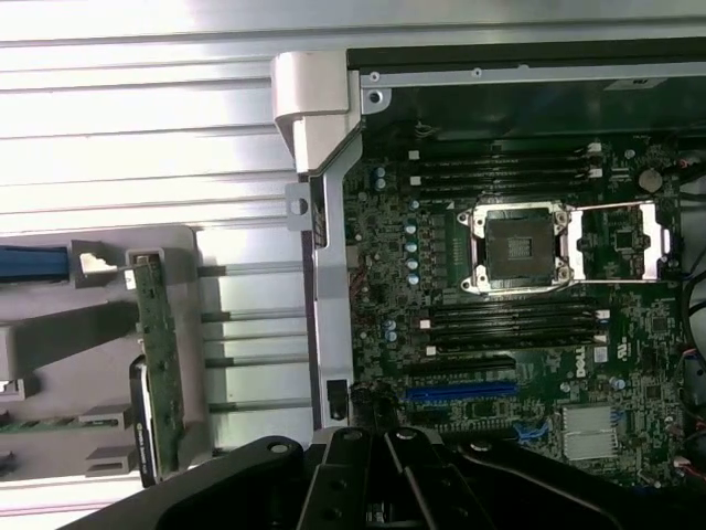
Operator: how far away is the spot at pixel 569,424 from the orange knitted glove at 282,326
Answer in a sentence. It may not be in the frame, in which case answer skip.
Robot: skip
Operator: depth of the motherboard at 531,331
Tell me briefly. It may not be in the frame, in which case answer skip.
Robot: 361 mm from the camera.
